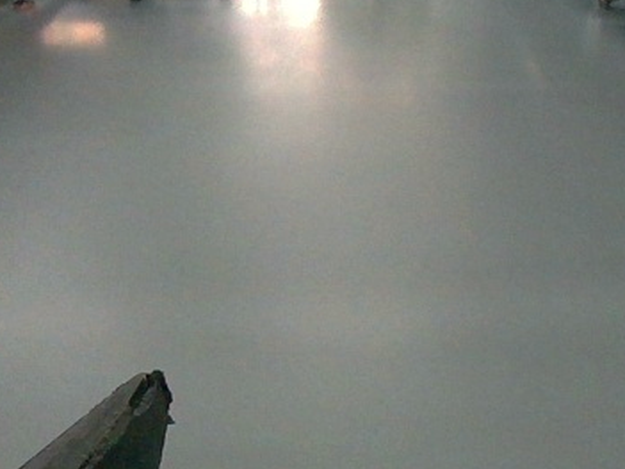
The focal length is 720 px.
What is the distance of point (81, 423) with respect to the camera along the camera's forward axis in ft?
0.299

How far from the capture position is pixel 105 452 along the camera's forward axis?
86 millimetres

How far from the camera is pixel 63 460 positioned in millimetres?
83

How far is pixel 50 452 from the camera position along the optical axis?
8.6 cm
